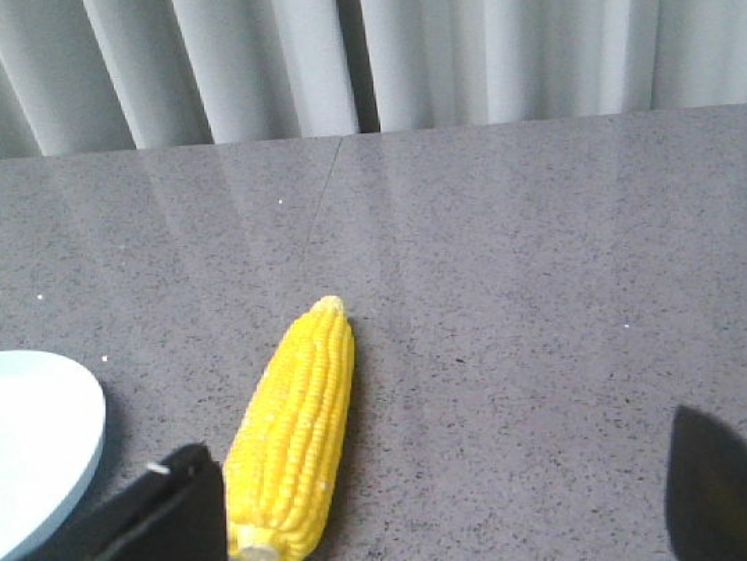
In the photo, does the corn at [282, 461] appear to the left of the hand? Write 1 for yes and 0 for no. 1
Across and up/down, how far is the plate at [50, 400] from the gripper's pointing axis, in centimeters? 23.2 centimeters to the left / 12.7 centimeters down
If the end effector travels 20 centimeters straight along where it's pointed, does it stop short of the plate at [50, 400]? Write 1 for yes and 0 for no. 1
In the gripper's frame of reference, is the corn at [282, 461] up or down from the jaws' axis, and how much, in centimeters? 10.3 centimeters down
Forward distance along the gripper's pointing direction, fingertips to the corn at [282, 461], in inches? approx. 6.4 inches
